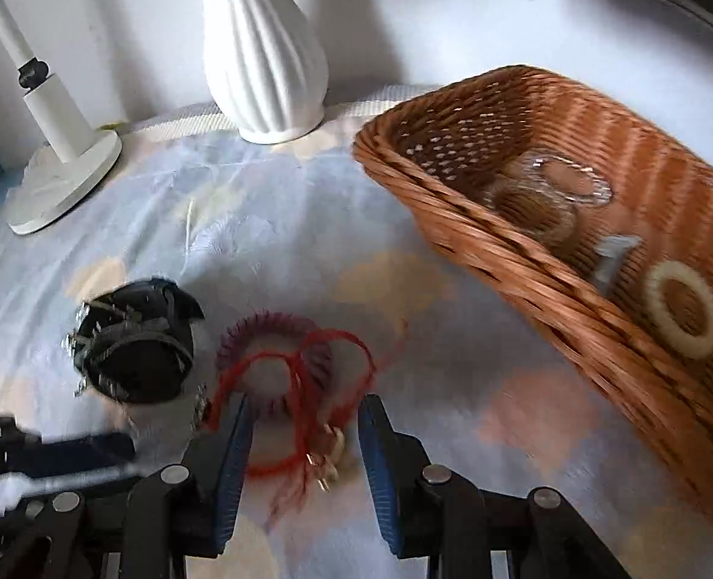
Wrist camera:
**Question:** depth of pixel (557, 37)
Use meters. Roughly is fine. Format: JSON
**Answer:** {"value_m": 0.24}

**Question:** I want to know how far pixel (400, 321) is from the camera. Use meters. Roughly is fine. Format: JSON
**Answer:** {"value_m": 0.17}

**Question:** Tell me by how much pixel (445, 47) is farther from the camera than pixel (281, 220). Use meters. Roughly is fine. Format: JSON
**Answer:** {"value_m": 0.06}

